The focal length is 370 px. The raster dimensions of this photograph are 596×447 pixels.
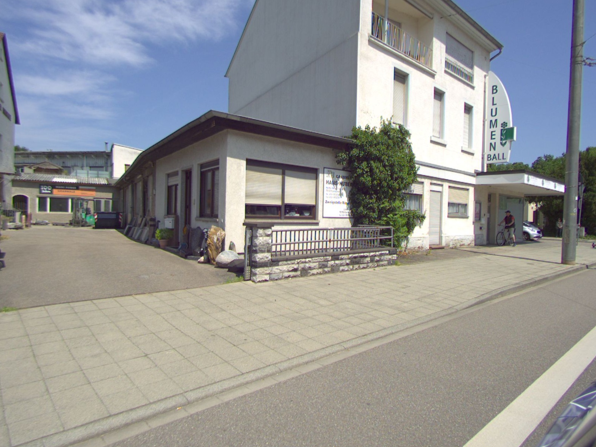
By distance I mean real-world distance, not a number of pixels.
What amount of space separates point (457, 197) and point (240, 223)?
12127 millimetres

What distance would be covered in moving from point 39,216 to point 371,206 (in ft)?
94.6

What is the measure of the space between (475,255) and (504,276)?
5.01 meters

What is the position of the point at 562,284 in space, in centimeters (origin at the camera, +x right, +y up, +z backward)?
(633, -141, -917)

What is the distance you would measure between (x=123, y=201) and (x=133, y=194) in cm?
811

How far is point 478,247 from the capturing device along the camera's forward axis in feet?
57.2

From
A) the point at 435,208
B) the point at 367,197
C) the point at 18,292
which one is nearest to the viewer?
the point at 18,292

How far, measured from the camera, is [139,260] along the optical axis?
904cm

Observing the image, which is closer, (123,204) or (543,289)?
(543,289)

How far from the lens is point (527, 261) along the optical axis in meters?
13.1

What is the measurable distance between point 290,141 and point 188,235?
390 cm

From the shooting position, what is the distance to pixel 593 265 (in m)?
13.6

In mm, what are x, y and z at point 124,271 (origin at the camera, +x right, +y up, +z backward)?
(-3612, -967, -7577)

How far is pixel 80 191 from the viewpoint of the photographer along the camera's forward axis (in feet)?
101

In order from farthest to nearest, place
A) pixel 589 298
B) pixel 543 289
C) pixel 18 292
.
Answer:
1. pixel 543 289
2. pixel 589 298
3. pixel 18 292

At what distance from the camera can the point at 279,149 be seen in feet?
33.2

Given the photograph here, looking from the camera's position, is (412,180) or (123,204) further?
(123,204)

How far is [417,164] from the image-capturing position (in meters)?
14.7

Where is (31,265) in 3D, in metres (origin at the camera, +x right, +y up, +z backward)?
(-5.93, -0.89, -8.05)

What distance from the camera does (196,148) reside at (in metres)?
10.8

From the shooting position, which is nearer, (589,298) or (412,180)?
(589,298)

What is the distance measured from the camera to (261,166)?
9.83m

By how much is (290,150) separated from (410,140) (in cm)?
629
